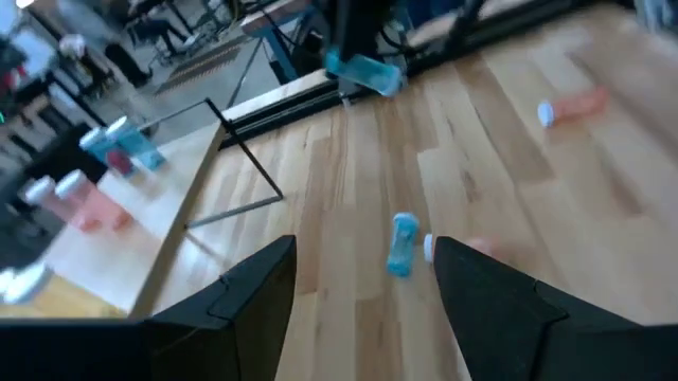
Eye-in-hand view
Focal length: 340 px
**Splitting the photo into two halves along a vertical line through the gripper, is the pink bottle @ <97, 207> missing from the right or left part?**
right

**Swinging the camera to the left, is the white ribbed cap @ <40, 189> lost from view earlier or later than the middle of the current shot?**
later

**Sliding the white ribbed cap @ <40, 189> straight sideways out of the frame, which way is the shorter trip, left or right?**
left

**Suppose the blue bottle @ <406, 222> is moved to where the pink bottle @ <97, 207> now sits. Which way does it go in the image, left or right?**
left

